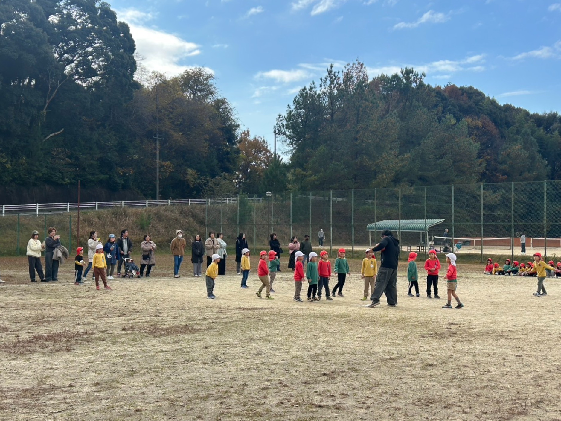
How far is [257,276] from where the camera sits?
935 inches

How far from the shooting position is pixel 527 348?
9.62 metres

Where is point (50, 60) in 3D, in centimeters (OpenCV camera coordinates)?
(-1906, -1245, 5023)

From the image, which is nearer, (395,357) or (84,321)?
(395,357)

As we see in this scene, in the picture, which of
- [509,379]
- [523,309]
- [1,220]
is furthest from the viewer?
[1,220]

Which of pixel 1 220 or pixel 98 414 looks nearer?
pixel 98 414

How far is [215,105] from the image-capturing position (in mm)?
72864

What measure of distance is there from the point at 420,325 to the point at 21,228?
3381 centimetres

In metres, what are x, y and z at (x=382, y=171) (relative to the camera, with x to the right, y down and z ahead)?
(9.66, -3.71, 57.59)

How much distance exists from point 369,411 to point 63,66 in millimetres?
53486

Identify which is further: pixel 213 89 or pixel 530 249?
pixel 213 89

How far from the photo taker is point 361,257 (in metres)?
36.3

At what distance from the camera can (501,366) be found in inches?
332

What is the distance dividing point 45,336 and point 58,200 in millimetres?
48635

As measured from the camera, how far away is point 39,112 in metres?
53.0

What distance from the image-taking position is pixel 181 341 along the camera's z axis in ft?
32.9

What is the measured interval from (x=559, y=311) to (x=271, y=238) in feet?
40.3

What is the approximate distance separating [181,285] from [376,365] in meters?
12.3

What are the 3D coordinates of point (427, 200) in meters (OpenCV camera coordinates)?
(8.49, -0.59, 35.27)

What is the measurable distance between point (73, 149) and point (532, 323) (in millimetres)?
51722

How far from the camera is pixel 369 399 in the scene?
6932 millimetres

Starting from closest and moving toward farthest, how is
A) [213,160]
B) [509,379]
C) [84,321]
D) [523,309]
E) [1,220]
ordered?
[509,379], [84,321], [523,309], [1,220], [213,160]

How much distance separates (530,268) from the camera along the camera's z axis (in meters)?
24.7
